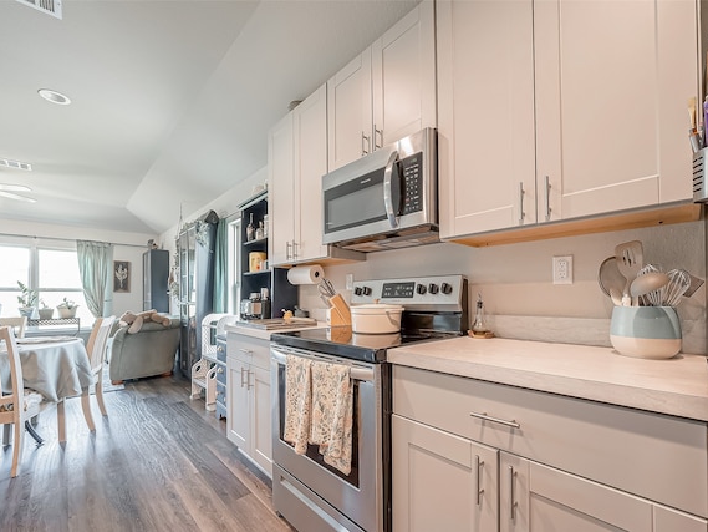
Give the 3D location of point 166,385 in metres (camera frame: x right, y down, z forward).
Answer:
(-2.40, 1.53, 4.38)

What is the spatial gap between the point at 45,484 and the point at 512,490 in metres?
2.71

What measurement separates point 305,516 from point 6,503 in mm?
1749

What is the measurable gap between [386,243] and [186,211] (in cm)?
480

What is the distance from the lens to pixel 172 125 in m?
3.24

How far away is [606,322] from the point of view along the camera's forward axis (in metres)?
1.24

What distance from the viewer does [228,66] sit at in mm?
2344

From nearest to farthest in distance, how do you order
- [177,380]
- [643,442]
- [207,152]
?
[643,442]
[207,152]
[177,380]

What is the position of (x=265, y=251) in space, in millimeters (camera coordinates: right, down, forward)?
(-795, -135, 3077)

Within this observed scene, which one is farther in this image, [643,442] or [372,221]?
[372,221]

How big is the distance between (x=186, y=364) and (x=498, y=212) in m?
4.69

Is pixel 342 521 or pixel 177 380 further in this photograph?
pixel 177 380

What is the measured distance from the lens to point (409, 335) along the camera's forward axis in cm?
174

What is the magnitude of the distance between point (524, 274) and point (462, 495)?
2.93 ft

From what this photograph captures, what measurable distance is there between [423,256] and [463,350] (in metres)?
0.76

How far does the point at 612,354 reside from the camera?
43.2 inches

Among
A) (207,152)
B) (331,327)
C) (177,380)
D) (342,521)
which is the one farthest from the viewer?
(177,380)

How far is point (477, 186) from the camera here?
4.40 feet

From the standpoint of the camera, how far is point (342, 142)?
194cm

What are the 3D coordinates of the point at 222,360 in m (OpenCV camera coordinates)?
(-1.24, 0.89, 3.22)

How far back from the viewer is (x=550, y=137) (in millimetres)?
1140

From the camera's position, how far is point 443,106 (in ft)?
4.76

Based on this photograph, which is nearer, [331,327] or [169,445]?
[331,327]
